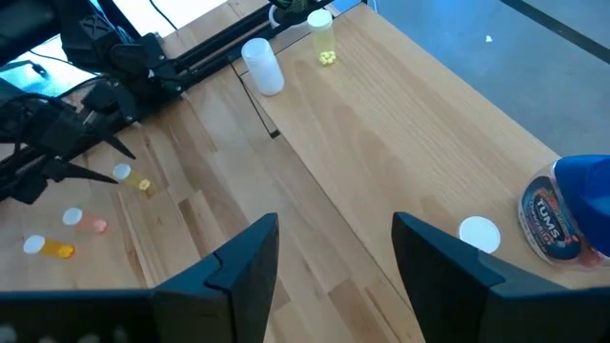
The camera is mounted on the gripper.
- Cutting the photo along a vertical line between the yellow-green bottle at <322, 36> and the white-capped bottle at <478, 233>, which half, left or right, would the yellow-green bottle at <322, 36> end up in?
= left
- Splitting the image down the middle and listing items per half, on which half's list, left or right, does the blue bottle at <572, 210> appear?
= right
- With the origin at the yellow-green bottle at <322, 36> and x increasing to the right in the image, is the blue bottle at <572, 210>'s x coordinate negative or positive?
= positive
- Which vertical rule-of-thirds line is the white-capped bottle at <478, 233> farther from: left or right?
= left
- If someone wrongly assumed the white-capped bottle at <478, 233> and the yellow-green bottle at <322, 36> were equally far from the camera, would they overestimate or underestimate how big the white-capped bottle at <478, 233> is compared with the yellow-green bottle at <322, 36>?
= overestimate
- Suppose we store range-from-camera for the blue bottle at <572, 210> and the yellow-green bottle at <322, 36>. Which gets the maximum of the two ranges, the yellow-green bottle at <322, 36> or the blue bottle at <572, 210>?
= the yellow-green bottle
